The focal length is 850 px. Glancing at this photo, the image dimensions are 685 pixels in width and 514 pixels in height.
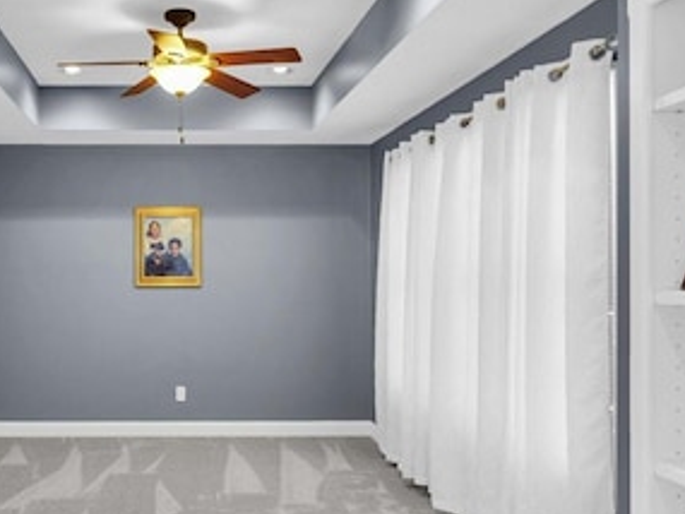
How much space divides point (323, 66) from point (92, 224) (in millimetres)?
2228

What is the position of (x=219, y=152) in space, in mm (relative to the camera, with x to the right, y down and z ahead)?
(-962, -817, 6567)

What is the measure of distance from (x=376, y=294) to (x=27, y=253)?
270 centimetres

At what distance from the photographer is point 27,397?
627 cm

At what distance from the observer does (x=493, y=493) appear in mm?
4077

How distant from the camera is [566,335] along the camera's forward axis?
3546 mm

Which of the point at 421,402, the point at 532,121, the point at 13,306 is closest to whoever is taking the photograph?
the point at 532,121

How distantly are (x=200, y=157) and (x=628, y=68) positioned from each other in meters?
4.76

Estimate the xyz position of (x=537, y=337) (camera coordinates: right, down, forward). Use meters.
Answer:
(0.77, 0.33, 3.68)

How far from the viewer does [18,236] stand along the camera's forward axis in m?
6.26

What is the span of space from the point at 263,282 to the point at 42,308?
1748mm

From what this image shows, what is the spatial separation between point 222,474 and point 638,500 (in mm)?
3656

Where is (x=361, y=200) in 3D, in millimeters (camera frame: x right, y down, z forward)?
(125, -439, 6768)

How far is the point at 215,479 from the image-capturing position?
5205 mm

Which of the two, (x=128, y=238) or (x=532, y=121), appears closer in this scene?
(x=532, y=121)

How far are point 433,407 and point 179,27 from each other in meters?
2.46

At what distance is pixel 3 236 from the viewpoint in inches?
245

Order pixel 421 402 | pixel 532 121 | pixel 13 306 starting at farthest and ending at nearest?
pixel 13 306 → pixel 421 402 → pixel 532 121

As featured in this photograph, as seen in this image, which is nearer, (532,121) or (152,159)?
(532,121)

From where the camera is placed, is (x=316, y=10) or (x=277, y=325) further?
(x=277, y=325)

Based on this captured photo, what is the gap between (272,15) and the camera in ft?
14.4

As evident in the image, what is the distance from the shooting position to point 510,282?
158 inches

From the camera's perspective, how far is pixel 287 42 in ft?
16.1
